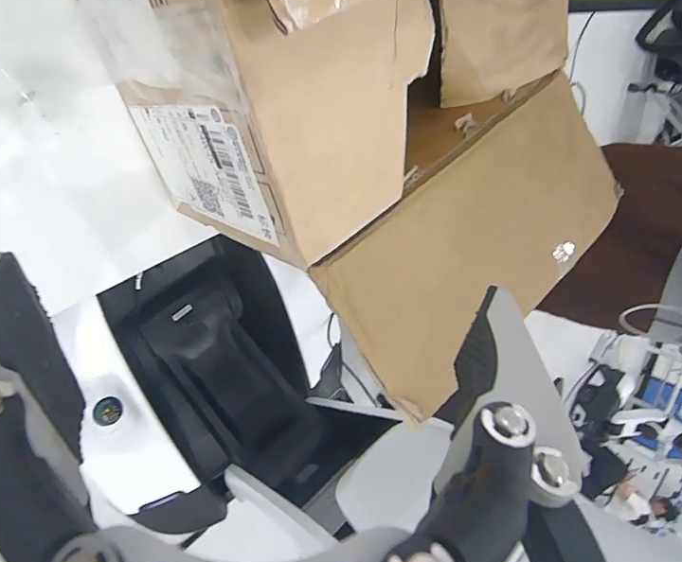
Distance between the point at 278,305 and the box @ 329,77 please
(in inches)
26.5 inches

Which is the far one, the point at 359,194 or the box @ 329,77?
The point at 359,194

Compared to the point at 68,551, how much farther from the lens is the point at 293,119? (in inches)
6.1 inches

Need depth of the point at 652,114 from the camera. (in inches)
125.7 inches

Farther one, the point at 624,455 or the point at 409,303?
The point at 624,455

depth from camera for the point at 278,305
(in inches)
34.1 inches

Tell me the distance between the point at 68,551 and the point at 652,114. (in inches)
154.1 inches

Length of the straight line joining the point at 624,455 and the point at 293,119? (in inches)
218.1 inches

